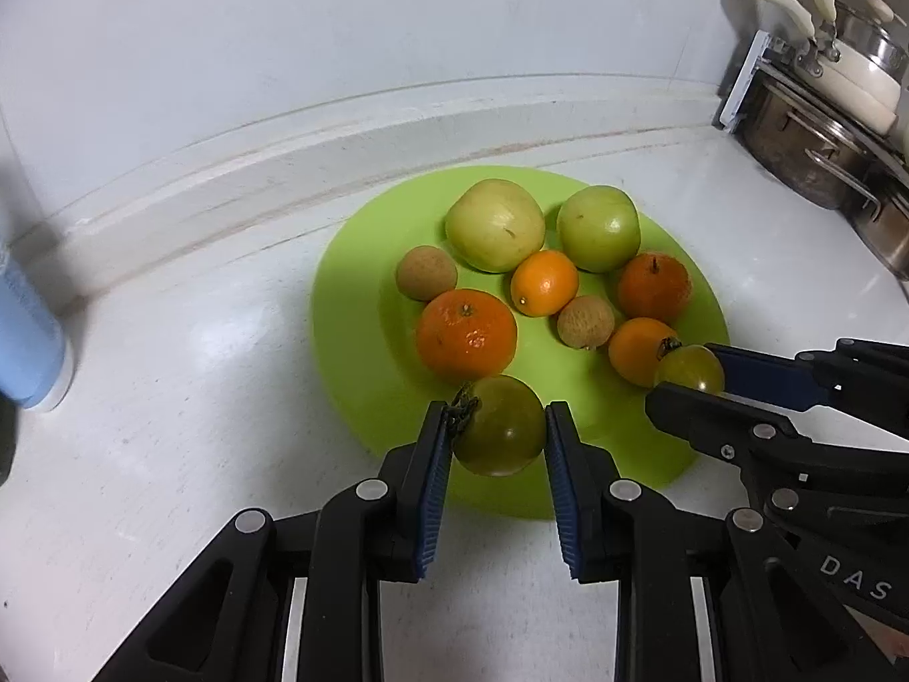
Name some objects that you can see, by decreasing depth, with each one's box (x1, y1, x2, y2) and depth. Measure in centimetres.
- stainless steel pot: [737, 74, 872, 209]; 38.1 cm
- brown longan: [395, 245, 458, 302]; 19.1 cm
- brown longan: [557, 295, 615, 349]; 18.8 cm
- green plate: [311, 166, 728, 519]; 16.7 cm

